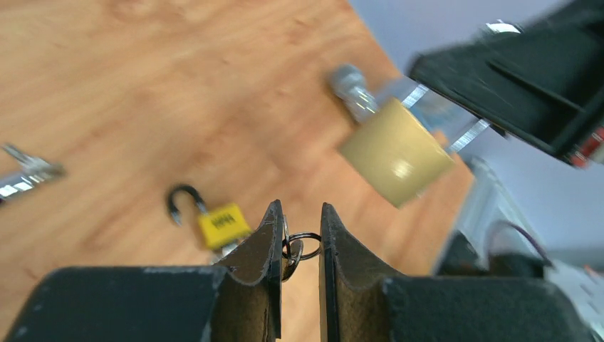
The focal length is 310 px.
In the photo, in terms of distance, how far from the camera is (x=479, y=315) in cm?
3.2

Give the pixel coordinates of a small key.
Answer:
[295, 251]

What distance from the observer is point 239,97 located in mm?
397

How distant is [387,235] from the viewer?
18.49 inches

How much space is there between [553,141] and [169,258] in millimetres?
322

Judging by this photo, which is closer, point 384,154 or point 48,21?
point 384,154

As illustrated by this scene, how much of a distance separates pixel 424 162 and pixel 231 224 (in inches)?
8.46

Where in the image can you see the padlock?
(395,151)

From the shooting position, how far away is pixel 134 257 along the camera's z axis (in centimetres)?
29.3

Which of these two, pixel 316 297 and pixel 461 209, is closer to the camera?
pixel 316 297

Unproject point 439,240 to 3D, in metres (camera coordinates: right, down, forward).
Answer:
(0.227, 0.115, 0.529)

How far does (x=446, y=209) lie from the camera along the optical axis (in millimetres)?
562

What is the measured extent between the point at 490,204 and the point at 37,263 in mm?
724

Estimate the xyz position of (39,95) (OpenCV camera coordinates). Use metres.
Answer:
(-0.252, -0.074, 0.286)

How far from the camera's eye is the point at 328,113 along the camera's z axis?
47.0 centimetres

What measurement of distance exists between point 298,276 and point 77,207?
0.242 m

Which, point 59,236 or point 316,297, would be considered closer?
point 59,236

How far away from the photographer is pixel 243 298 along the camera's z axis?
0.147 feet

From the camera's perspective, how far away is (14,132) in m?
0.270
